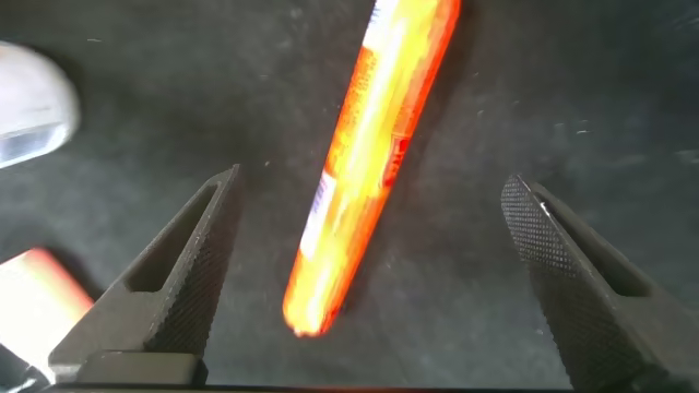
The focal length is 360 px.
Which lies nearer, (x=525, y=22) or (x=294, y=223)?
(x=525, y=22)

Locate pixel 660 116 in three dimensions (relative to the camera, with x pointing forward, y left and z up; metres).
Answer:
(0.134, -0.120, 0.032)

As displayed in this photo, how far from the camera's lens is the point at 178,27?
5.63 inches

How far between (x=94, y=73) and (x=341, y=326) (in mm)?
177

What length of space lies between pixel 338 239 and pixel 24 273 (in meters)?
0.179

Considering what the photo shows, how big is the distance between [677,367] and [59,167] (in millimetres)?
244

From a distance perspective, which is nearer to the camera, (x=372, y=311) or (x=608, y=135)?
(x=608, y=135)

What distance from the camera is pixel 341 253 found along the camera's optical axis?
15.4 cm

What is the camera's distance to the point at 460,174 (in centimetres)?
15.5

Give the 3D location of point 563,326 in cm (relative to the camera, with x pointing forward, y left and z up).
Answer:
(9.2, -5.6, -3.3)

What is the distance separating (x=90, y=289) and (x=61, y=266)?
21 millimetres

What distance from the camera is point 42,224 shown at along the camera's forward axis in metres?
0.200

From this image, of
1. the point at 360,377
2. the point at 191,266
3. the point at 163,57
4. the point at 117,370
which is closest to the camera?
the point at 117,370

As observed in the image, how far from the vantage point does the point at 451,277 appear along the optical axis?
0.592 ft

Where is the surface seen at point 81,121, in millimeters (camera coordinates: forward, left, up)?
(168, 127, 37)

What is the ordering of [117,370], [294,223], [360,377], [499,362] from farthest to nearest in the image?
[360,377]
[499,362]
[294,223]
[117,370]

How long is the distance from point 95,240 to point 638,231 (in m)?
0.277

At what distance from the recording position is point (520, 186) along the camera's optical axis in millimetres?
118

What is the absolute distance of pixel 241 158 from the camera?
0.166 m

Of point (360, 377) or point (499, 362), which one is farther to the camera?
point (360, 377)

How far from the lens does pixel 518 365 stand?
0.202m

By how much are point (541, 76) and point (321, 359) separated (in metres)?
0.193

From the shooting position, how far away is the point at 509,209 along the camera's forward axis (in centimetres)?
12.5
